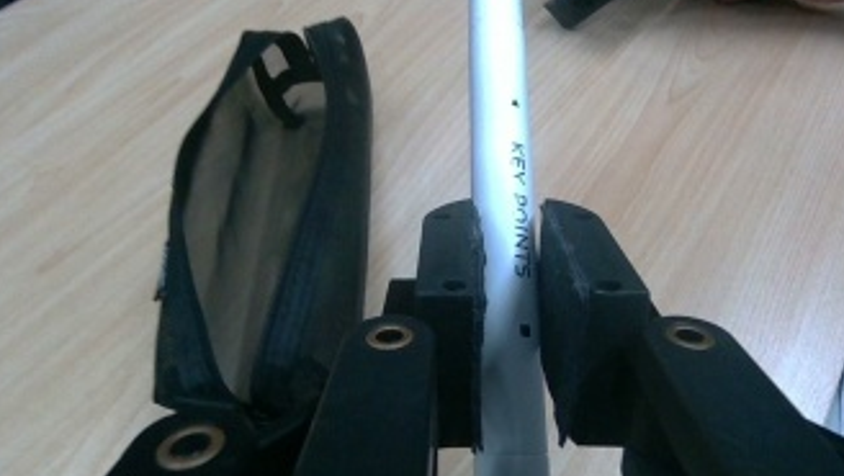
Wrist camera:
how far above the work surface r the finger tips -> Approximately 14cm.
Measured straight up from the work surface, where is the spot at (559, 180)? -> Approximately 0cm.
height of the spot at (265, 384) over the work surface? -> Approximately 6cm.
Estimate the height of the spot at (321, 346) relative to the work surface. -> Approximately 6cm.
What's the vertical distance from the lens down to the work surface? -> Approximately 24cm.
